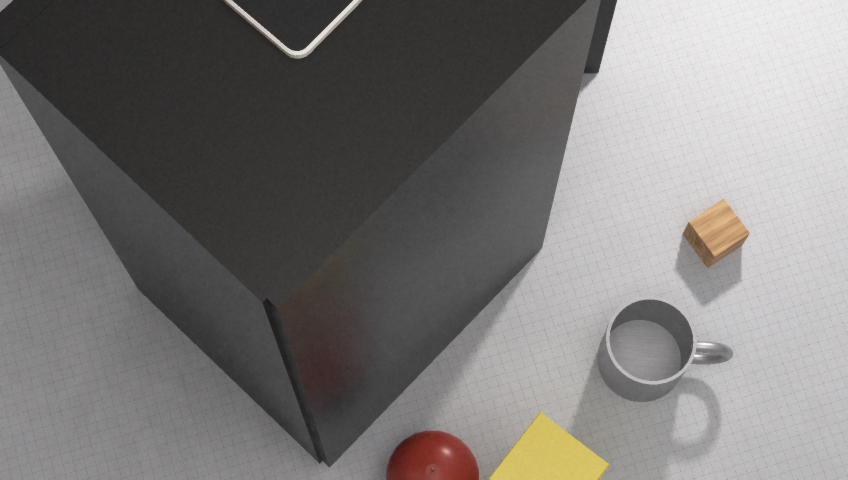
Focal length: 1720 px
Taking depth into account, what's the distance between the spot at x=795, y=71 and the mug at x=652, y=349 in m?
0.3
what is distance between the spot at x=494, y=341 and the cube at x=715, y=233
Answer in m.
0.2
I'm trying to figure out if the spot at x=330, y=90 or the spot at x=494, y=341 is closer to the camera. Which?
spot at x=330, y=90
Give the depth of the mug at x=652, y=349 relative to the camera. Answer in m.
1.5
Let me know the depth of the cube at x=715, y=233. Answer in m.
1.5
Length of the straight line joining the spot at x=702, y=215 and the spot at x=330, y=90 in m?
0.6
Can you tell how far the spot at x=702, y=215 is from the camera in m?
1.5
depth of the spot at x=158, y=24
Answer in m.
1.0
